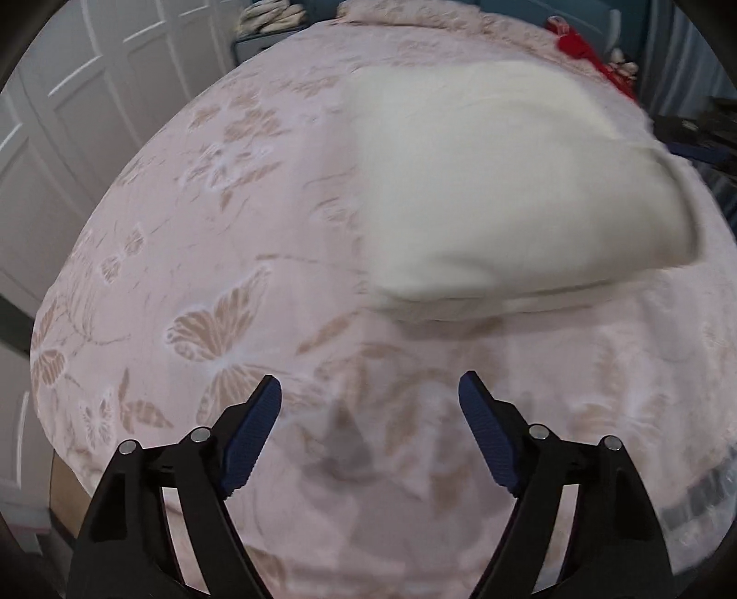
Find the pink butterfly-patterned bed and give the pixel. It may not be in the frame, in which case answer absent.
<221, 257>
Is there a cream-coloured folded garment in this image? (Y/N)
Y
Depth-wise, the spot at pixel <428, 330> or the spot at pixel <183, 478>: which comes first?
spot at pixel <183, 478>
